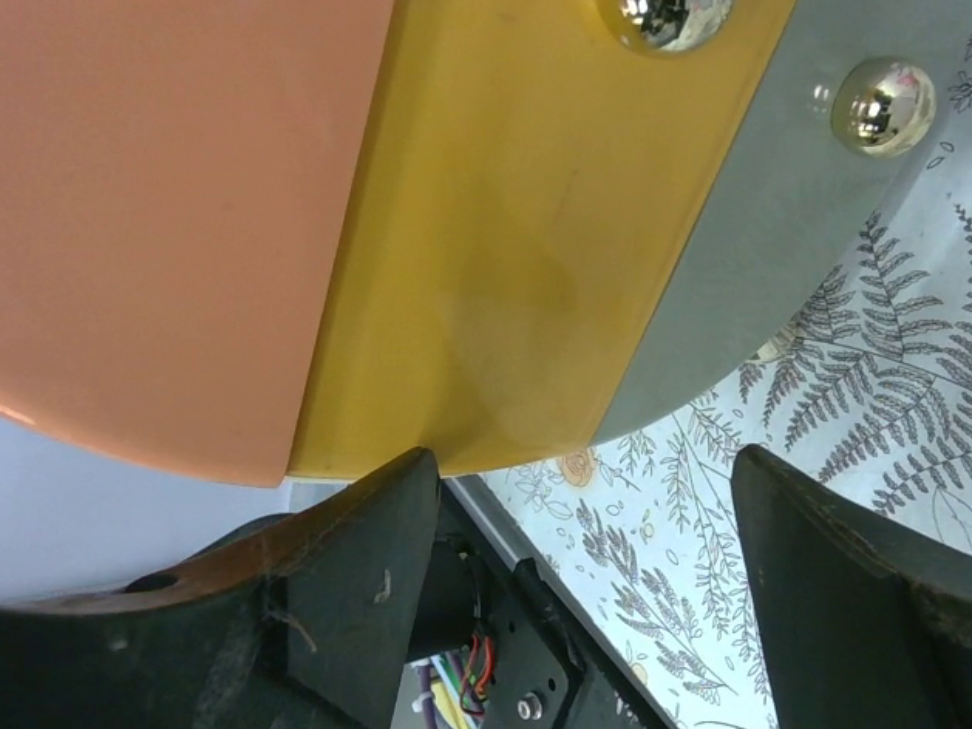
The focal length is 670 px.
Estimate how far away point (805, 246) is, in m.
0.163
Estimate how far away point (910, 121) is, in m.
0.140
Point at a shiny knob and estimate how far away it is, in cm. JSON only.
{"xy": [883, 108], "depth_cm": 13.8}
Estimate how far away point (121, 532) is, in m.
0.577
